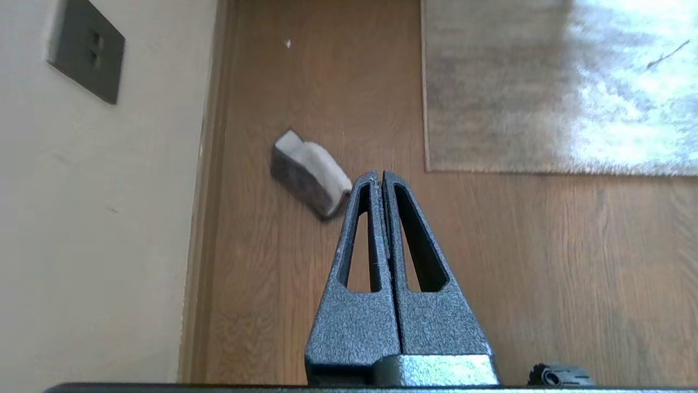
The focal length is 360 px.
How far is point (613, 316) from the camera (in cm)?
64.3
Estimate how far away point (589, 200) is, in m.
0.68
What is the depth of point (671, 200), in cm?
68.3
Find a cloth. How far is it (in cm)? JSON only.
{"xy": [308, 172], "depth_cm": 65.8}
